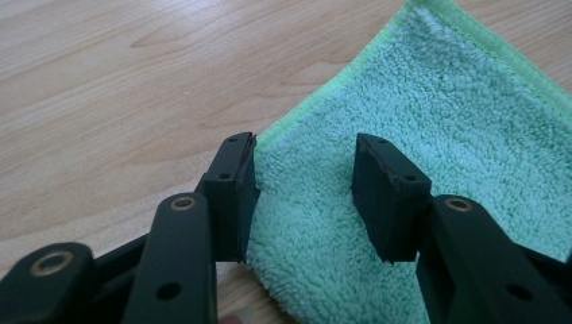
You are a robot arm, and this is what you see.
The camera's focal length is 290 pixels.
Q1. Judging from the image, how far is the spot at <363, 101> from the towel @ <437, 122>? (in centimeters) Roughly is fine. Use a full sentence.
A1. distance from the spot at <363, 101> to the towel @ <437, 122> is roughly 3 centimetres

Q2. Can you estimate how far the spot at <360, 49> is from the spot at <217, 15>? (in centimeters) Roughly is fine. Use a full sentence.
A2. The distance from the spot at <217, 15> to the spot at <360, 49> is 7 centimetres.

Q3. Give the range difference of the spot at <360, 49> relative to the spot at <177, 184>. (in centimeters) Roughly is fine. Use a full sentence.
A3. Relative to the spot at <177, 184>, the spot at <360, 49> is further back by 2 centimetres.

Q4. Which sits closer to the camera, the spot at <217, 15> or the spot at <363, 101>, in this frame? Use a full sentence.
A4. In this photo, of the spot at <217, 15> and the spot at <363, 101>, the one closer to the camera is the spot at <363, 101>.

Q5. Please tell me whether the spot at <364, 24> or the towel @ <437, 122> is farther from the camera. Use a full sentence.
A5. From the camera's viewpoint, the farther of the spot at <364, 24> and the towel @ <437, 122> is the spot at <364, 24>.

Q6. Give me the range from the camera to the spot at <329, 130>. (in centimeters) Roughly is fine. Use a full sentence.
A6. From where the picture was taken, the spot at <329, 130> is about 11 centimetres away.

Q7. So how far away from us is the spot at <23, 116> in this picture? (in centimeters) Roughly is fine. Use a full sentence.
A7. Relative to the camera, the spot at <23, 116> sits at a depth of 12 centimetres.

